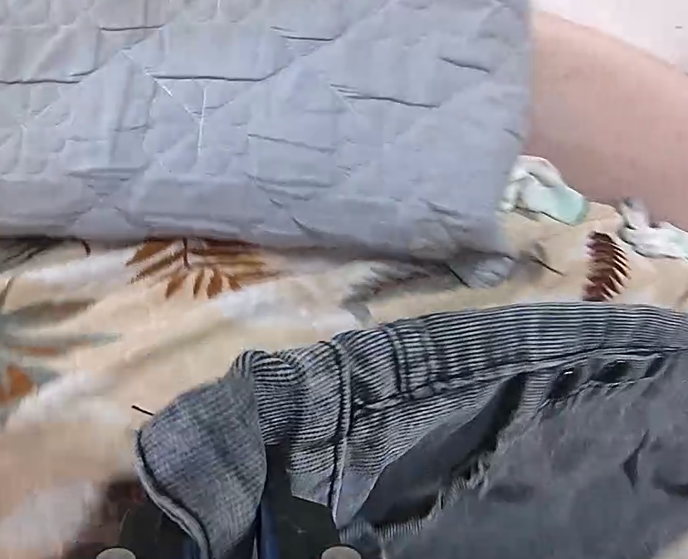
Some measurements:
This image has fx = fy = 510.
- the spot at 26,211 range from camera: 13 inches
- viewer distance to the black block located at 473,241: no black block in view
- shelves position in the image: not in frame
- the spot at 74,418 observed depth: 11 inches
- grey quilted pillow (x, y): 201,91
